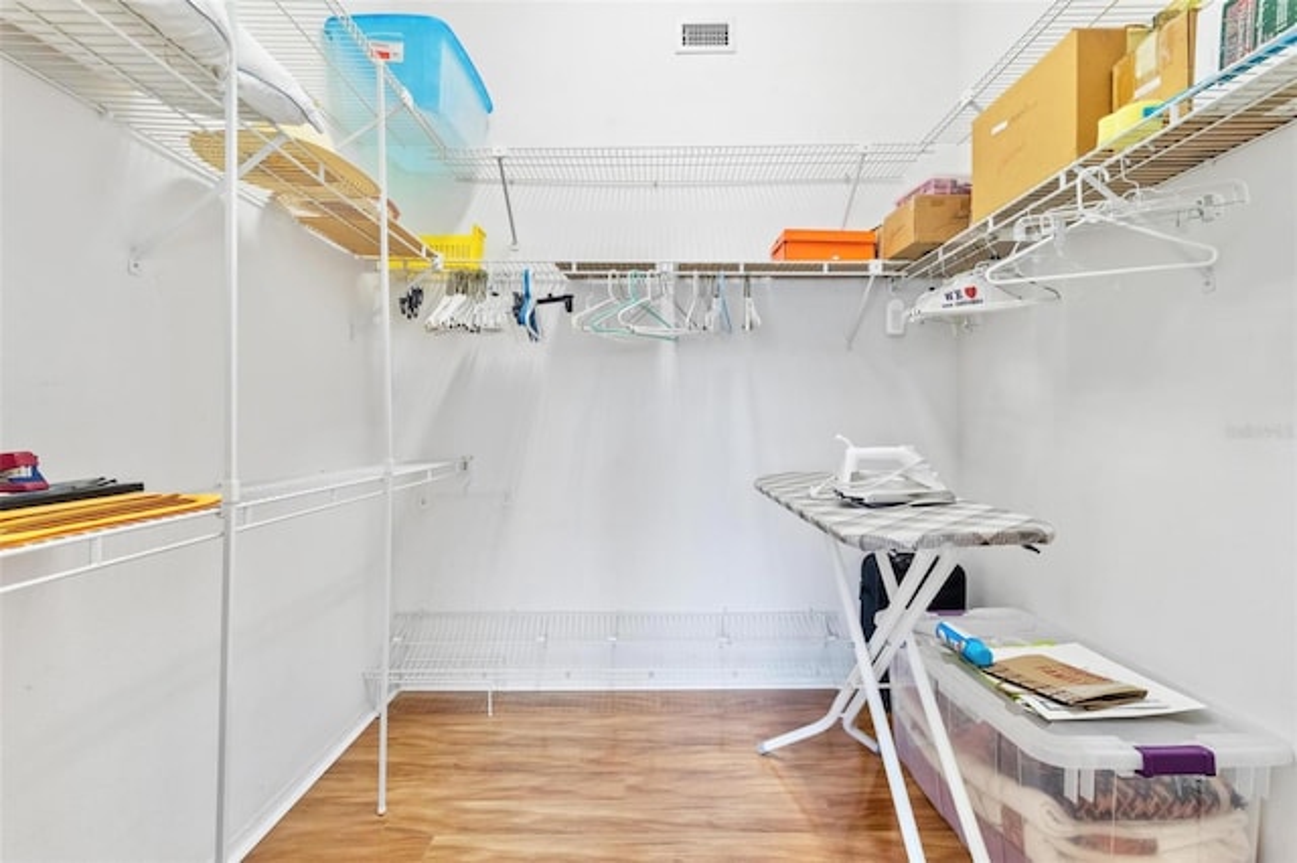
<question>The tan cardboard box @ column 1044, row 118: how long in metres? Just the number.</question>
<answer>0.6</answer>
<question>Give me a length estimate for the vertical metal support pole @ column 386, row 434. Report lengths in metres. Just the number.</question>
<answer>2.2</answer>
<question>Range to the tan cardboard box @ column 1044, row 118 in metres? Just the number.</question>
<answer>1.9</answer>
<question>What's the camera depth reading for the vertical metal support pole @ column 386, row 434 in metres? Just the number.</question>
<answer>2.1</answer>
